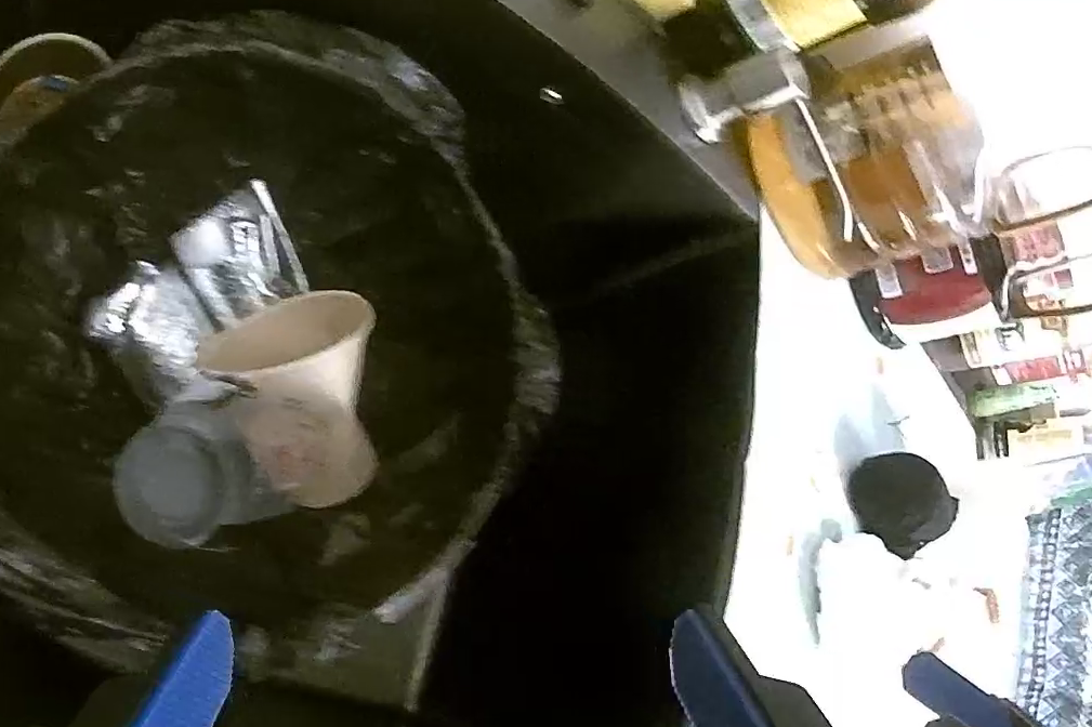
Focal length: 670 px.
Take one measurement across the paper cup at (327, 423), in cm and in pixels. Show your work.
True span ≈ 9.6 cm
Edge pixels: (269, 306), (361, 490)
Span in the image = √((361 - 269)² + (490 - 306)²) = 206 px
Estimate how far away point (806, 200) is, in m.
0.301
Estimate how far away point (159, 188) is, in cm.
28.8
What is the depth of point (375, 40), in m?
0.257
